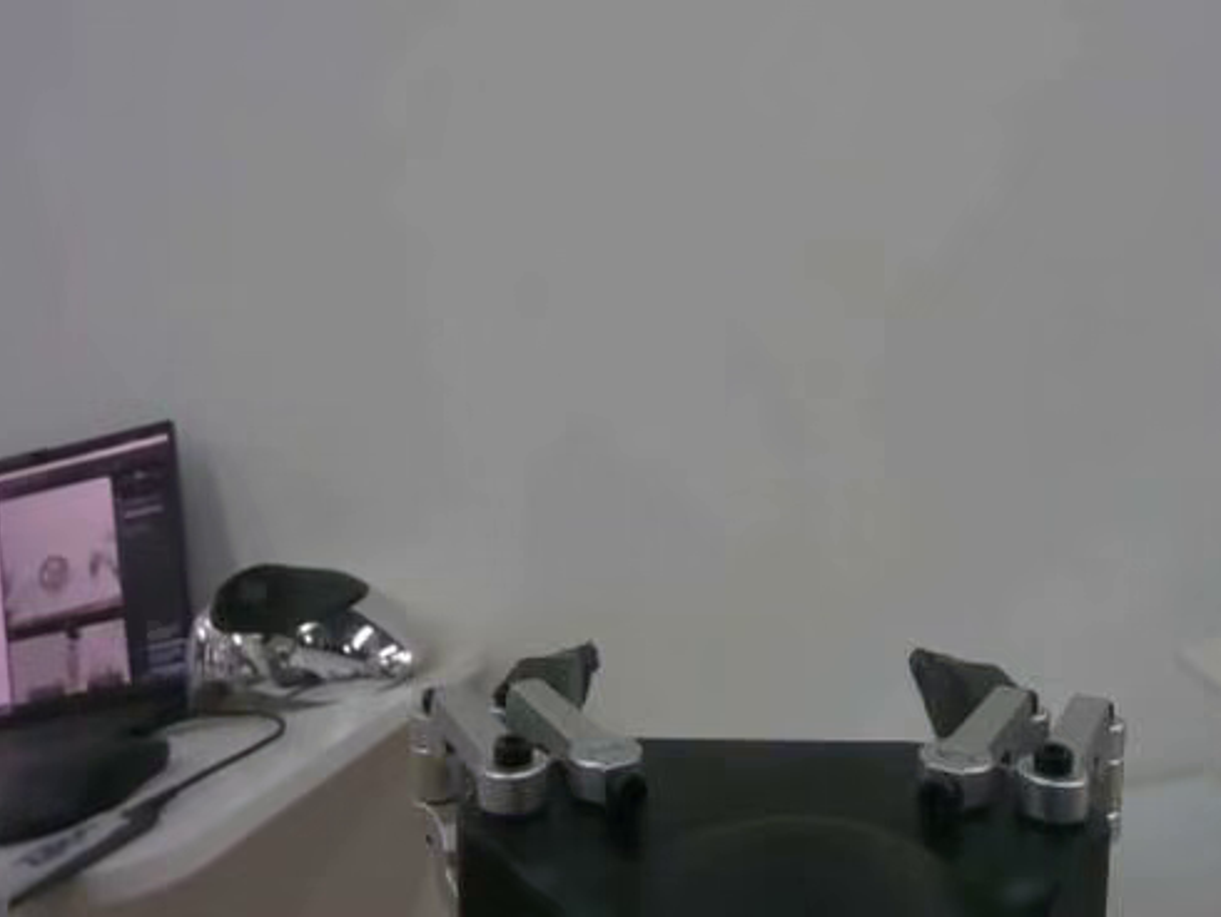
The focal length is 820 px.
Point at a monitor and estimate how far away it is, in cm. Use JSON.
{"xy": [58, 571], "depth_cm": 81.6}
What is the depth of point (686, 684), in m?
0.730
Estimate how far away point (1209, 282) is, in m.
0.646
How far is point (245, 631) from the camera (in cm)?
71.1
